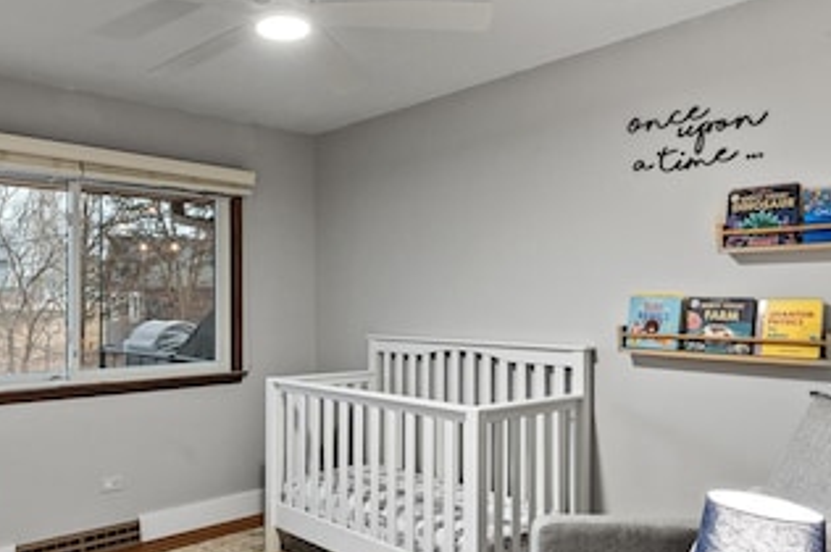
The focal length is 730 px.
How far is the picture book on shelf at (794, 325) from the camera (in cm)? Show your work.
Endpoints: (756, 330), (826, 330)
Real size ≈ 22.9 cm
Size in pixels = 826 - 756 = 70 px
Depth = focal length · real size / size in pixels = 730 · 22.9 / 70 = 238.8 cm
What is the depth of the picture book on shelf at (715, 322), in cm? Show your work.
Endpoints: (681, 325), (755, 325)
Real size ≈ 26.4 cm
Size in pixels = 755 - 681 = 74 px
Depth = focal length · real size / size in pixels = 730 · 26.4 / 74 = 260.4 cm
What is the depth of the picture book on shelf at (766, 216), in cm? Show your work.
Endpoints: (724, 215), (801, 215)
Real size ≈ 26.2 cm
Size in pixels = 801 - 724 = 77 px
Depth = focal length · real size / size in pixels = 730 · 26.2 / 77 = 248.4 cm
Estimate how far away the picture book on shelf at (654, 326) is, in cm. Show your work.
Endpoints: (625, 322), (681, 322)
Real size ≈ 21.5 cm
Size in pixels = 681 - 625 = 56 px
Depth = focal length · real size / size in pixels = 730 · 21.5 / 56 = 280.3 cm
